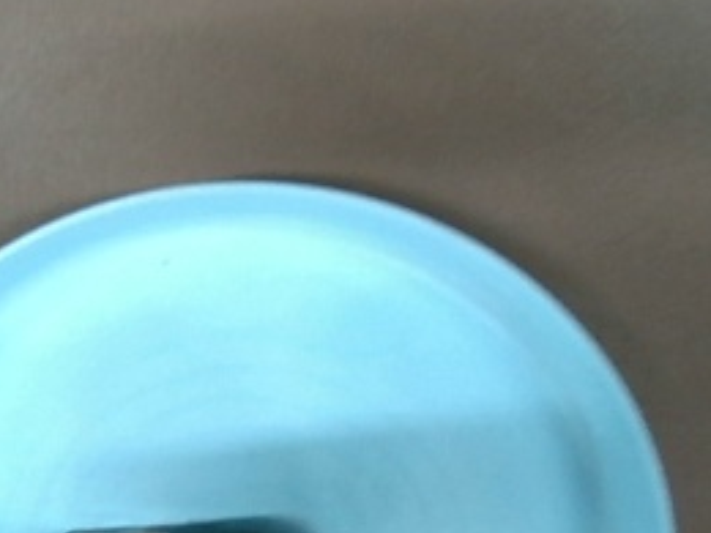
(1) Where in the image do you see the blue plate, and how far from the camera (in inches)?
Solution: (247, 312), 8.8 inches
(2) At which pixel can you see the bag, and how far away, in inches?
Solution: I can't see the bag here.
